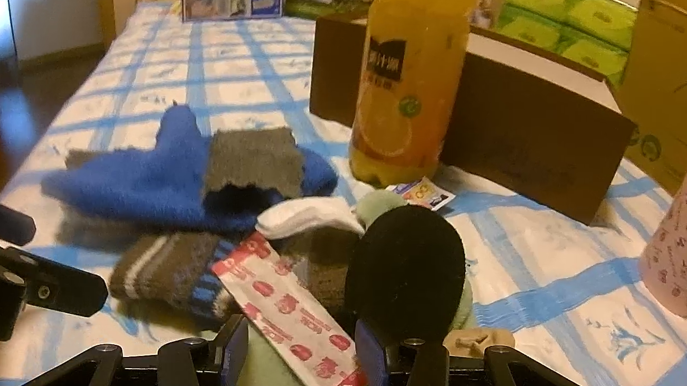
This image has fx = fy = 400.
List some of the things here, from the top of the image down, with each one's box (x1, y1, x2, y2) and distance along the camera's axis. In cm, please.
1. green box: [494, 3, 562, 52], 54.9 cm
2. cardboard box: [310, 15, 634, 224], 29.7 cm
3. green box: [555, 26, 628, 86], 49.1 cm
4. blue cloth: [42, 105, 337, 233], 26.7 cm
5. gray cloth: [202, 128, 304, 198], 25.7 cm
6. black oval object: [345, 205, 465, 343], 19.1 cm
7. striped knit sock: [110, 232, 237, 330], 21.1 cm

